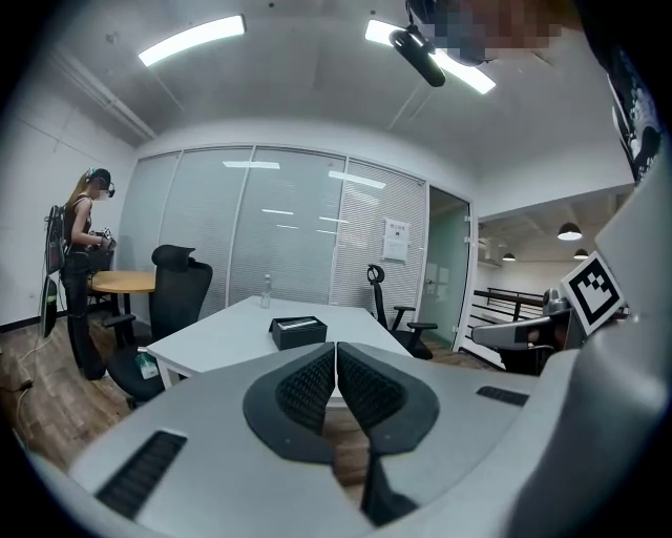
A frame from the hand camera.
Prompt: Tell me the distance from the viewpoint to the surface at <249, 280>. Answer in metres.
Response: around 1.522m

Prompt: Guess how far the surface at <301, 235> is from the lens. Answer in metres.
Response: around 1.589m

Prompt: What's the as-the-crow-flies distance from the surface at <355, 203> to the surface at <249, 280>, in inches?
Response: around 55.0in

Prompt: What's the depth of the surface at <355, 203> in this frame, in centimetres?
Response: around 166.5cm

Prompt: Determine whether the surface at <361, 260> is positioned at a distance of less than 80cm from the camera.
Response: no

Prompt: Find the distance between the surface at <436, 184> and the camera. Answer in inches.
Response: around 71.0in

